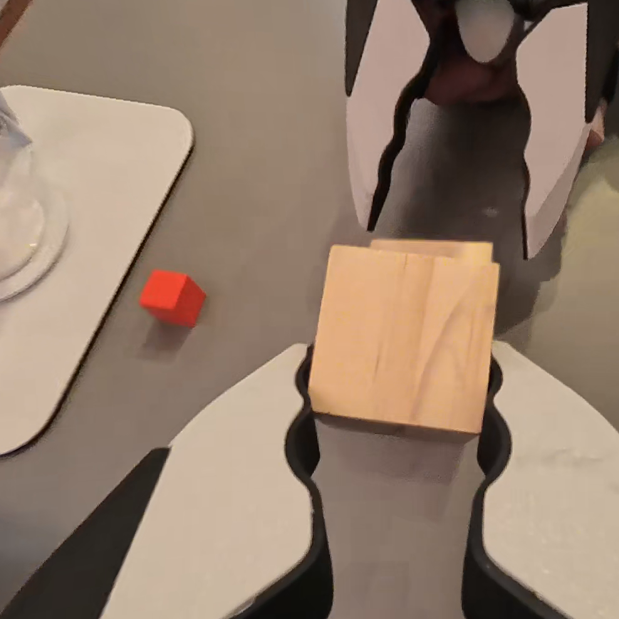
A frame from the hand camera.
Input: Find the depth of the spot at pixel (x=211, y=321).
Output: 28.3 cm.
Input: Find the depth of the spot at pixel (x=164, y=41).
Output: 40.0 cm.
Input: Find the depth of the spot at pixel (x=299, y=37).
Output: 36.8 cm.
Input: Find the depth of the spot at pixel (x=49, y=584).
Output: 7.0 cm.
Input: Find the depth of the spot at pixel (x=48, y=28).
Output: 43.9 cm.
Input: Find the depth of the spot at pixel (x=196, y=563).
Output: 6.9 cm.
